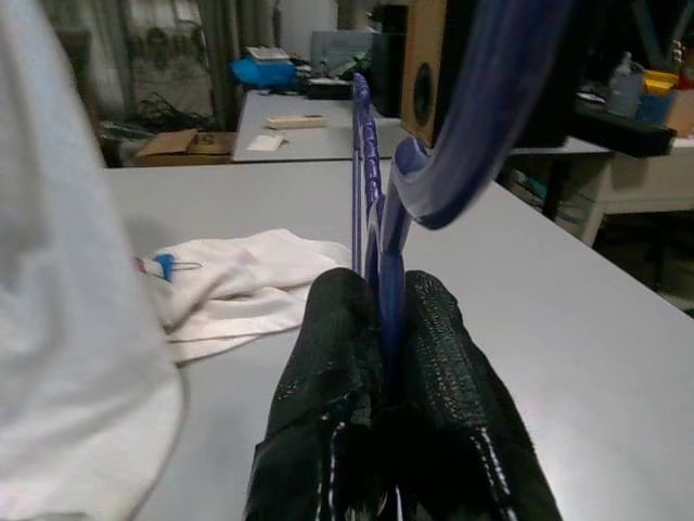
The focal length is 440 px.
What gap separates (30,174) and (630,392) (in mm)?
379

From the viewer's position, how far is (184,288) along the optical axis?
1.042 ft

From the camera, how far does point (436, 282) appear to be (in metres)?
0.081

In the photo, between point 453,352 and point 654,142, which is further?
point 654,142

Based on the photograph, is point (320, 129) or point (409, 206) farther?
point (320, 129)

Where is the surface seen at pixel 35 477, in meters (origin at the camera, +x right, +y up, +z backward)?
(-0.154, -0.108, -0.223)

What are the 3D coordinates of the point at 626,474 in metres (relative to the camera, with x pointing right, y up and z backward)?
(0.151, -0.115, -0.239)

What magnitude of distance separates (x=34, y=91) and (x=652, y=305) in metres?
0.471

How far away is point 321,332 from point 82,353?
0.754 ft

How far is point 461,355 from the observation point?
0.210 ft

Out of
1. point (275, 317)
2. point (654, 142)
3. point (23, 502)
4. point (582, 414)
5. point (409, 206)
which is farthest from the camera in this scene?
point (654, 142)

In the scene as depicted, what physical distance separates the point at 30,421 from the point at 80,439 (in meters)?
0.028

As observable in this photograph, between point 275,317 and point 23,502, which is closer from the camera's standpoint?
point 23,502

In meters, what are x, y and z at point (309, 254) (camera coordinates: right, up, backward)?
(-0.035, 0.005, -0.431)

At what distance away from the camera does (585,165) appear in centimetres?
86.3

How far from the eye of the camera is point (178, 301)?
0.990 feet

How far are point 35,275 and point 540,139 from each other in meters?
0.807

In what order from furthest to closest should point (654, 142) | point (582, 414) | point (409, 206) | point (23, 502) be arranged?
point (654, 142) → point (582, 414) → point (23, 502) → point (409, 206)

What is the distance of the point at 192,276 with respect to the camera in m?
0.335

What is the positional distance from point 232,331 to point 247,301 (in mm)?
26

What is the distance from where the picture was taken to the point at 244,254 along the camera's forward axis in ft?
1.329

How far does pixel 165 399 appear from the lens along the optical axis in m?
0.246

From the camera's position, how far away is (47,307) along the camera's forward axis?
0.240 metres
